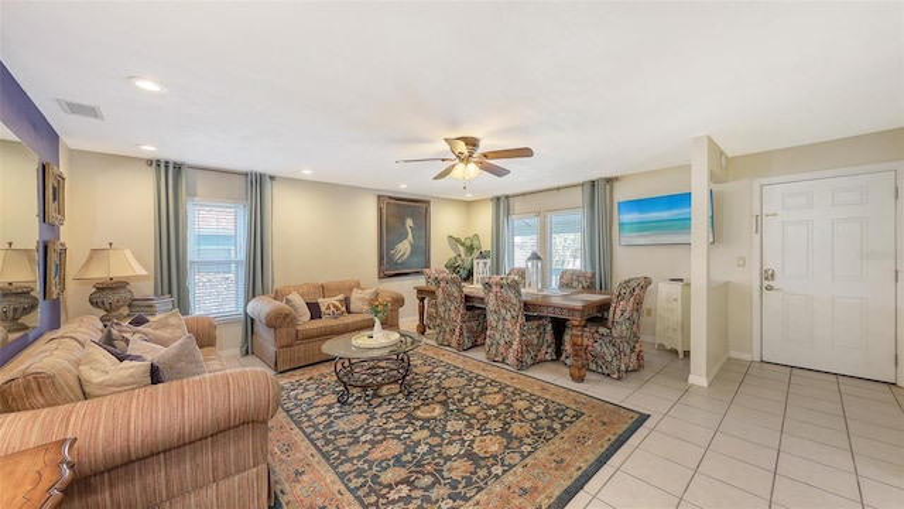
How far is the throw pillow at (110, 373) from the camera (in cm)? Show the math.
Opposite edges: (78, 369), (150, 369)
Actual span ≈ 34.3 cm
Span in pixels = 150 − 78 = 72 px
Focal length ≈ 340 px
Depth = focal length × actual span ÷ span in pixels = 340 × 34.3 ÷ 72 = 162.0 cm
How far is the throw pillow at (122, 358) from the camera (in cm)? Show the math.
Opposite edges: (96, 342), (157, 384)
Actual span ≈ 38.8 cm
Span in pixels = √((157 − 96)² + (384 − 342)²) = 74 px
Depth = focal length × actual span ÷ span in pixels = 340 × 38.8 ÷ 74 = 178.3 cm
